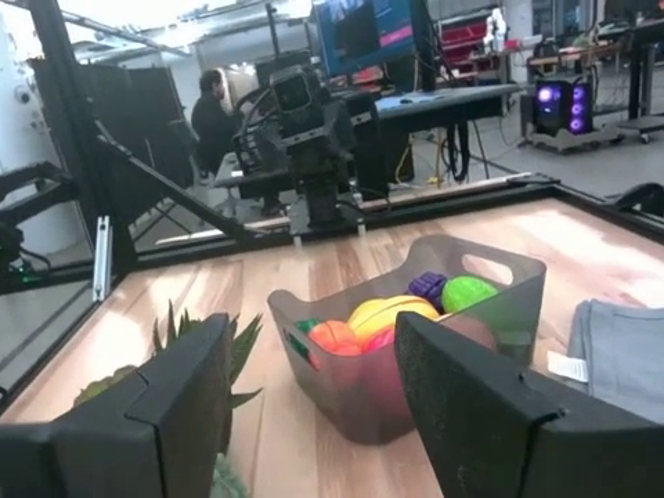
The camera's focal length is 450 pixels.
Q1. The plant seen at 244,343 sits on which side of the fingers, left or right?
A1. My answer: left.

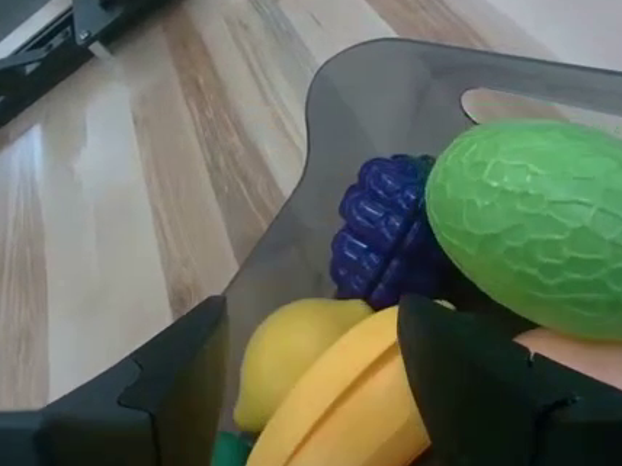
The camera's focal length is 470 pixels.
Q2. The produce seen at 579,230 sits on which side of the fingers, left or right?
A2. My answer: right.

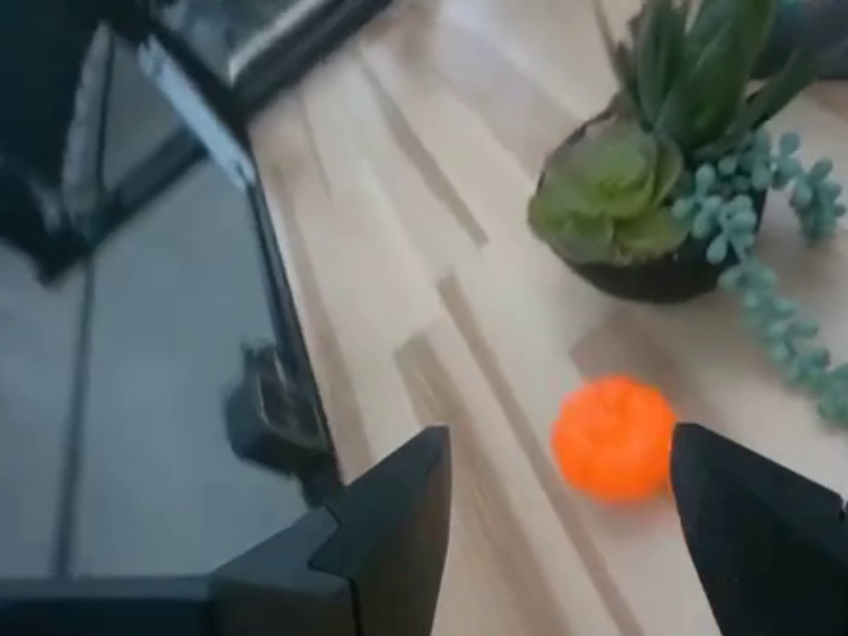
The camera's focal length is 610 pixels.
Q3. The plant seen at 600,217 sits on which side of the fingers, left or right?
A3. My answer: right.

